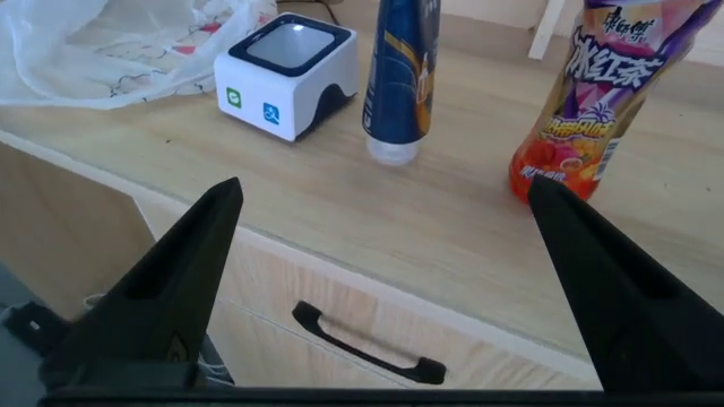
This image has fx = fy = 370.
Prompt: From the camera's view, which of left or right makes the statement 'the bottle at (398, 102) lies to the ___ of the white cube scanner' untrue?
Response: Left

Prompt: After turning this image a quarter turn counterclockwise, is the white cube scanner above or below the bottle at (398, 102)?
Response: Below

